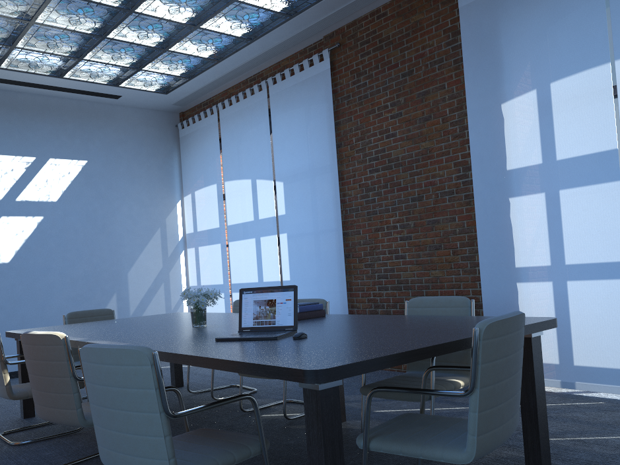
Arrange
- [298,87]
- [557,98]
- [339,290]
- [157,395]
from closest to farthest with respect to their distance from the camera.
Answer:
1. [157,395]
2. [557,98]
3. [339,290]
4. [298,87]

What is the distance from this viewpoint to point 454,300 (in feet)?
13.1

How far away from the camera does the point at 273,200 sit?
789 centimetres

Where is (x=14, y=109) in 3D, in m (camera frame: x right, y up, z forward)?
(-4.17, 1.73, 8.32)

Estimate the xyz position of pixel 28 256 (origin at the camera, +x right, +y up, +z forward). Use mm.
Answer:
(-3958, -340, 8233)

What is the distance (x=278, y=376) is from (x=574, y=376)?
3503mm

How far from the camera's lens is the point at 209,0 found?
6.11 m

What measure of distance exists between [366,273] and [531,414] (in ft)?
11.9

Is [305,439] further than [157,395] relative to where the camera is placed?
Yes

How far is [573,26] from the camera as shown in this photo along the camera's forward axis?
189 inches

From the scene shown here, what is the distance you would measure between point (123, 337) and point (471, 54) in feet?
13.0

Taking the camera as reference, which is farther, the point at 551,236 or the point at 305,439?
the point at 551,236

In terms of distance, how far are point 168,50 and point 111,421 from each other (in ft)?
19.1

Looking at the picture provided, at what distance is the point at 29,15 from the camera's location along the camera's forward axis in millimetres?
6153

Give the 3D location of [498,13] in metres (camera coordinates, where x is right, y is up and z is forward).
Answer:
(1.69, 1.95, 5.31)

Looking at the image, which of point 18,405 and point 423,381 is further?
point 18,405

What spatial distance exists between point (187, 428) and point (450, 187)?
377cm

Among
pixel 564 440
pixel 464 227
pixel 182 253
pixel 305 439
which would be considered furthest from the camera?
pixel 182 253

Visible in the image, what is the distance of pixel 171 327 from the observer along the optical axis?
4.52 meters

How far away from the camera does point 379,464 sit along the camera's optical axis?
3.40 m

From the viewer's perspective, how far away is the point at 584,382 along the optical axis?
472 centimetres

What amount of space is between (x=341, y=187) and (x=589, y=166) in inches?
116

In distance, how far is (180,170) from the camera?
9.92m
